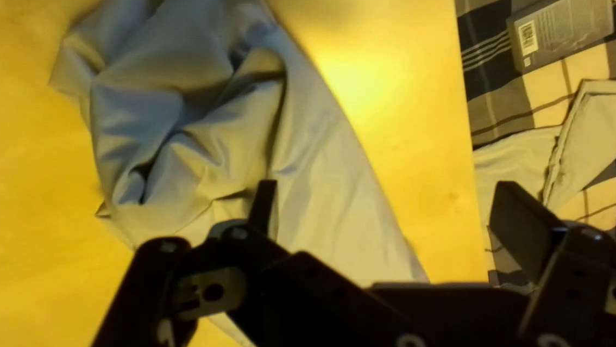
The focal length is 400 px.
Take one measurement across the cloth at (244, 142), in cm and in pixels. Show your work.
Physical span ≈ 20.1 cm
Endpoints: (99, 217), (334, 97)
Span in the image = √((334 − 99)² + (217 − 97)²) = 264 px
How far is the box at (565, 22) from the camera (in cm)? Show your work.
Physical span ≈ 18.4 cm
Endpoints: (511, 45), (612, 3)
Span in the image = √((612 − 511)² + (45 − 3)²) = 109 px
Depth = focal length × physical span / span in the image = 400 × 18.4 / 109 = 67.5 cm
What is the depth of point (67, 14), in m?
0.251
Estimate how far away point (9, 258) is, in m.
0.331
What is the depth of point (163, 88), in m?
0.260
